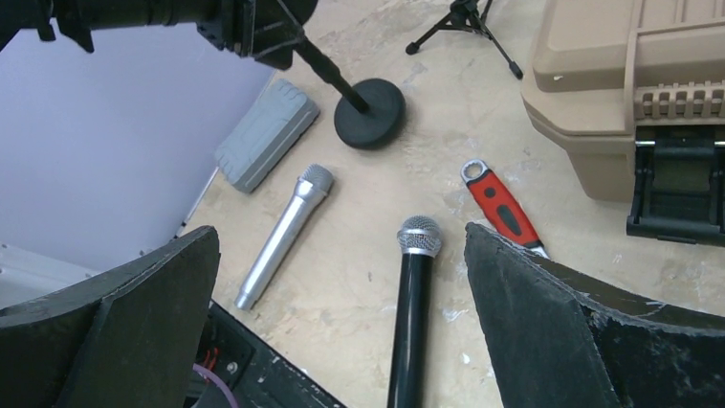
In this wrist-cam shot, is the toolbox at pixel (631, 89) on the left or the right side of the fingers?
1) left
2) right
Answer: 2)
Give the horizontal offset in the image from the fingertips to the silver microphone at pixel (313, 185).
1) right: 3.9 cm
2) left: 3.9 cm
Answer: 2)
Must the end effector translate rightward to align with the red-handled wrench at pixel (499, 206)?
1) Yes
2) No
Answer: 1)
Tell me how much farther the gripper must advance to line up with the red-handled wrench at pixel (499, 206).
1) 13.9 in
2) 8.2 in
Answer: 2)
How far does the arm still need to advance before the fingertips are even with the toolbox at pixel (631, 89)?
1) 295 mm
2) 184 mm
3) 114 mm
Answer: 3)
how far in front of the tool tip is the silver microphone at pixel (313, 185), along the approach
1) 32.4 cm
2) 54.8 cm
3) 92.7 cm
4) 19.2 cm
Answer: 1)
